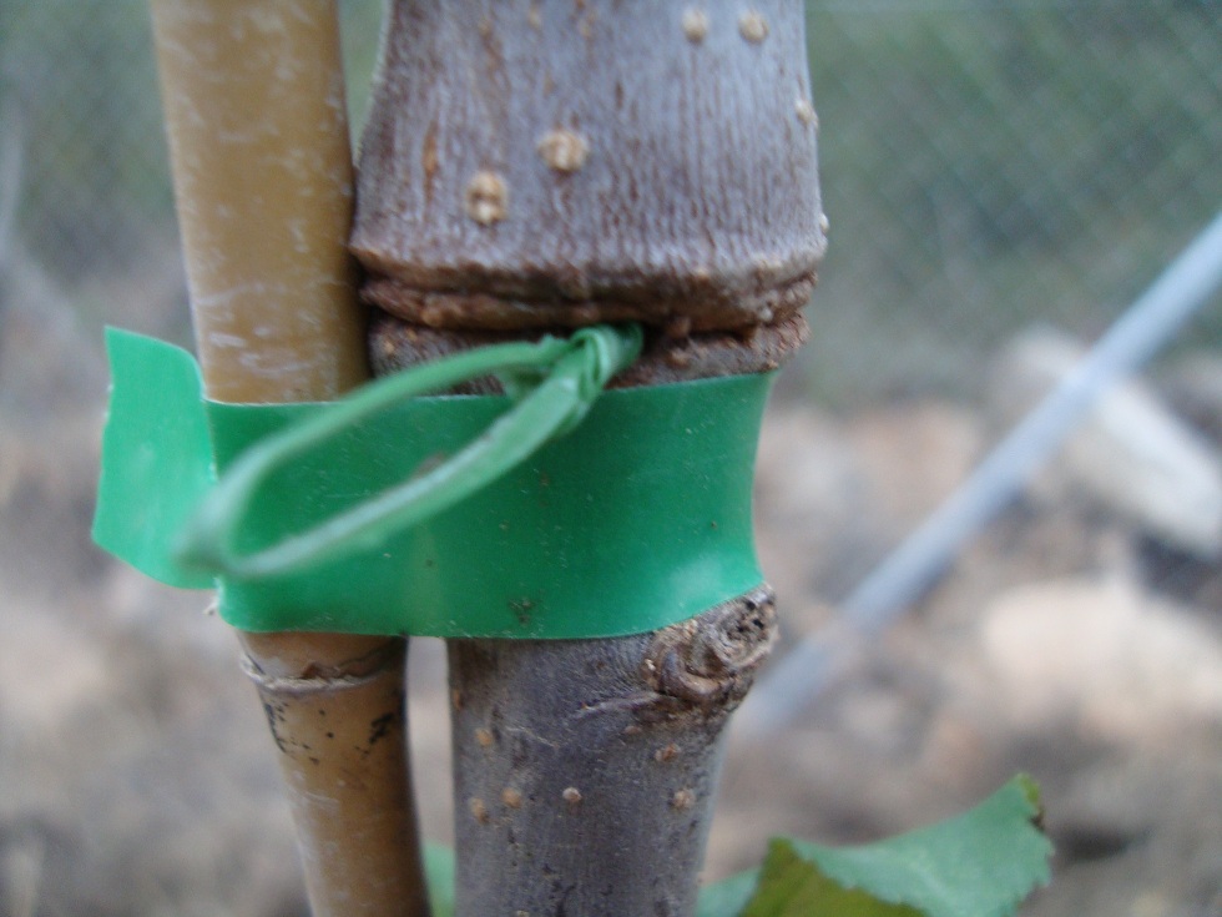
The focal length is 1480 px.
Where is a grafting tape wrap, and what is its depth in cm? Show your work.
Location: (433, 514)
Endpoints: (99, 489), (747, 499)
Span in pixels = √((747 − 99)² + (499 − 489)²) = 648 px
Physical span ≈ 4.3 cm
Depth = focal length × physical span ÷ span in pixels = 1480 × 4.3 ÷ 648 = 9.8 cm
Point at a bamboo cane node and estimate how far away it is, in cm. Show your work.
Location: (309, 680)
Endpoints: (246, 674), (397, 676)
Span in pixels = √((397 − 246)² + (676 − 674)²) = 151 px
Physical span ≈ 1.1 cm
Depth = focal length × physical span ÷ span in pixels = 1480 × 1.1 ÷ 151 = 10.8 cm
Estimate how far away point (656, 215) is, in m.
0.091
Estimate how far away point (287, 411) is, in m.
0.095
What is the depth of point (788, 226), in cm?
9.7
